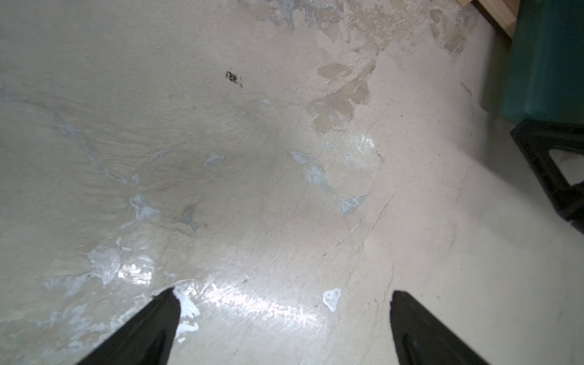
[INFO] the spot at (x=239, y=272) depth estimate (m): 0.151
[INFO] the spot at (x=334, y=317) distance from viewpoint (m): 0.177
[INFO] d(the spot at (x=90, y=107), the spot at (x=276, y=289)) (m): 0.154
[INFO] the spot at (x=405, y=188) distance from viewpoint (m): 0.195
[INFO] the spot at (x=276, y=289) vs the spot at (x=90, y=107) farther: spot at (x=276, y=289)
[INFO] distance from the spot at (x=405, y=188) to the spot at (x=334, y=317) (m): 0.116
